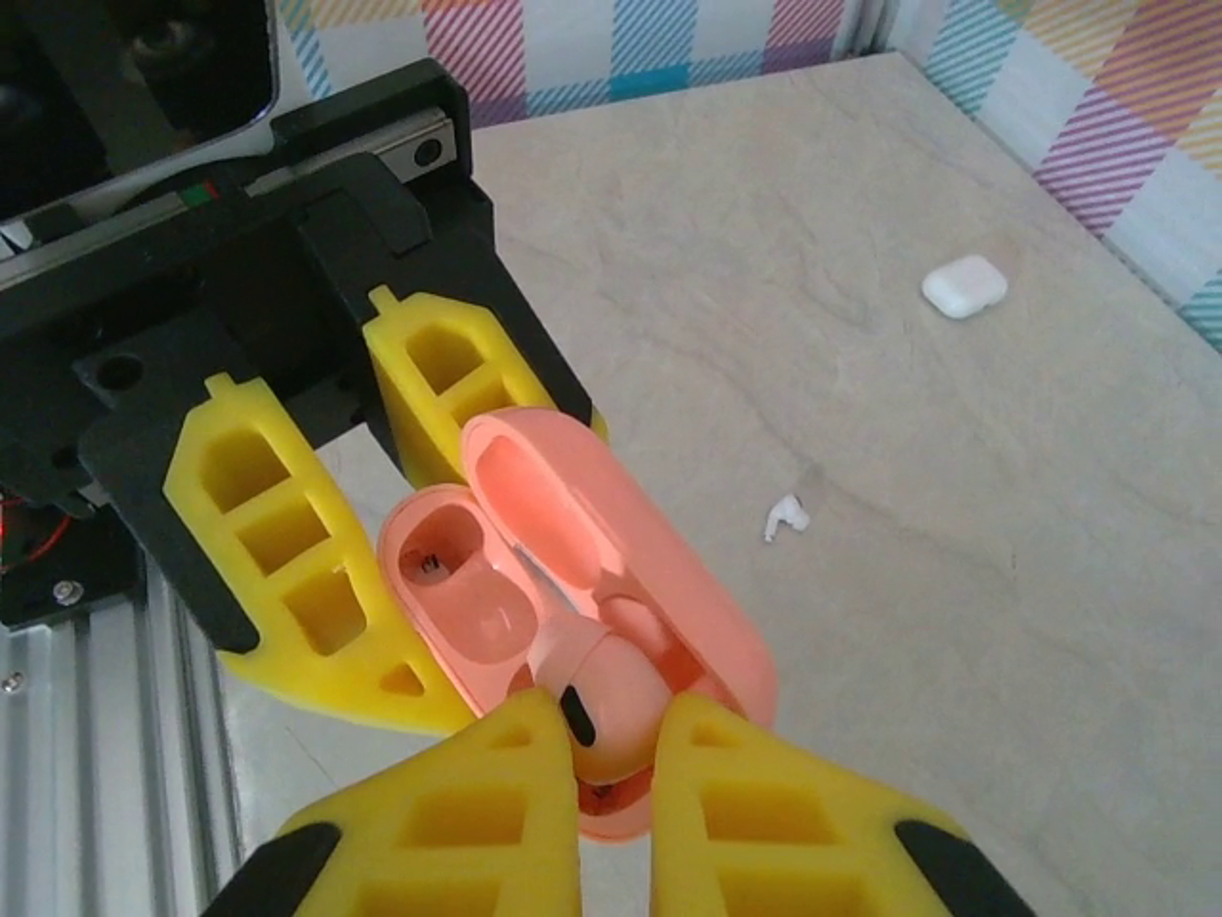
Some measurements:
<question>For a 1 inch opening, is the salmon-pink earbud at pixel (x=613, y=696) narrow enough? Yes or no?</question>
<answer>Yes</answer>
